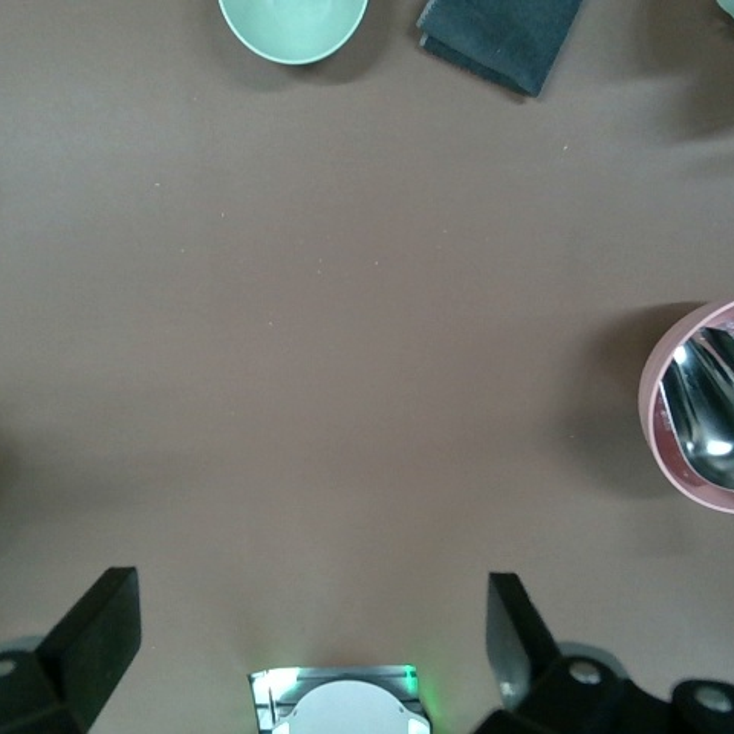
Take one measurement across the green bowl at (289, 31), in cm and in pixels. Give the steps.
True span ≈ 9.8 cm
Opposite edges: (234, 32), (354, 32)
Span in pixels = 354 − 234 = 120 px
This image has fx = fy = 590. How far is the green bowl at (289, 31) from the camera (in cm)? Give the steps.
Distance from the camera = focal length × true span ÷ span in pixels = 590 × 9.8 ÷ 120 = 48.2 cm
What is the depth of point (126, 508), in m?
0.64
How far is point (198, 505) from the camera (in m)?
0.64
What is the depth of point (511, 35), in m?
0.49
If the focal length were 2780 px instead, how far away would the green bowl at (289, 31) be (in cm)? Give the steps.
Distance from the camera = focal length × true span ÷ span in pixels = 2780 × 9.8 ÷ 120 = 227.0 cm
